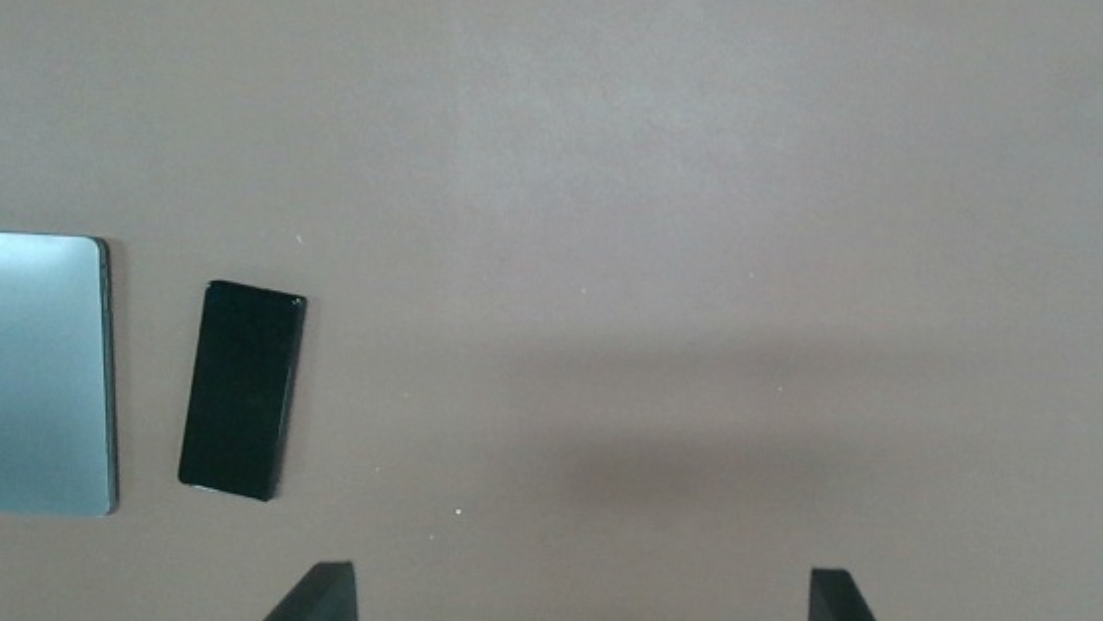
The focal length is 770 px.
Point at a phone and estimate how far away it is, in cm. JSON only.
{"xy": [249, 331], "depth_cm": 55.9}
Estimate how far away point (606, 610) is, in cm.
59.0
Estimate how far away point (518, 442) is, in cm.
57.7
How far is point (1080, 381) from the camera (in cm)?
56.4
